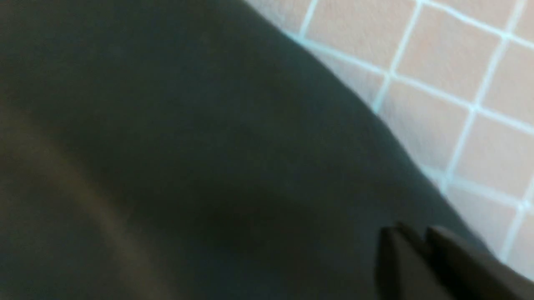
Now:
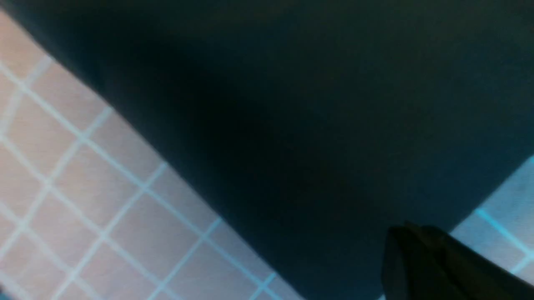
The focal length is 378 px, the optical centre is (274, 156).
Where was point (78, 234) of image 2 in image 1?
out of view
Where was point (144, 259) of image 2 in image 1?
out of view
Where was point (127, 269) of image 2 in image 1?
out of view
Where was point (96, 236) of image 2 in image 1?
out of view
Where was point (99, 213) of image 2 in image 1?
out of view
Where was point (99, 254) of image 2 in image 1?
out of view
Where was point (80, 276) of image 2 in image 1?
out of view
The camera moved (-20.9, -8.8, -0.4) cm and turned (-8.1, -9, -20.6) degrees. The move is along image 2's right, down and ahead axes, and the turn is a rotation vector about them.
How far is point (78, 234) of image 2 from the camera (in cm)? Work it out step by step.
Match in image 1: out of view, so can't triangulate
Depth ≈ 25.4 cm
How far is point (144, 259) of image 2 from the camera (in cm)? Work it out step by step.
Match in image 1: out of view, so can't triangulate
Depth ≈ 24.9 cm
